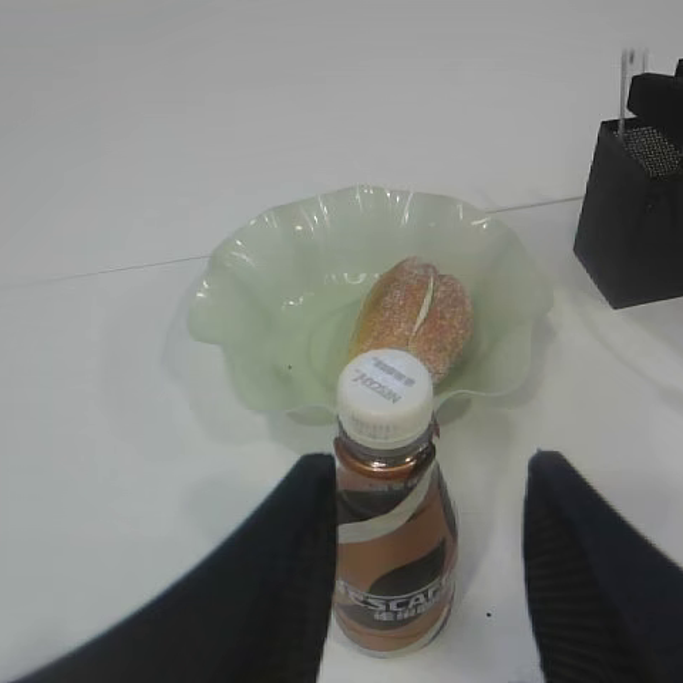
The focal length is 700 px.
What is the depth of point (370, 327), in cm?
40.2
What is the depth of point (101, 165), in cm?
62.7
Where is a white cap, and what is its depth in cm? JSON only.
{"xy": [383, 384], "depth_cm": 22.7}
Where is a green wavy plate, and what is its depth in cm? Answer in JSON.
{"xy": [285, 285], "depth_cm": 48.2}
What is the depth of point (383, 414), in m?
0.221
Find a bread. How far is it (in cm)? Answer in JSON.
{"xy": [419, 312], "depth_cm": 40.2}
